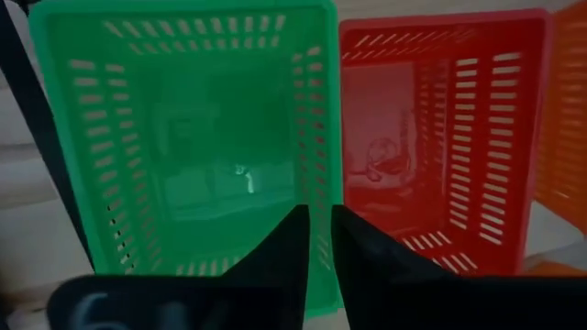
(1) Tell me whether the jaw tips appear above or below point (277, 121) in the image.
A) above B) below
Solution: B
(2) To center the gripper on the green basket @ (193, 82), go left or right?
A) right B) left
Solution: B
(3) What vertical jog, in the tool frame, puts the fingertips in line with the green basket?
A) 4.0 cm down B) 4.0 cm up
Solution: B
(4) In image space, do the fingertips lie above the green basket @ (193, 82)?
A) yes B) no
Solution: B
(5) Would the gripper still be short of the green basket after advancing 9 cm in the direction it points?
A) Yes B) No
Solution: A
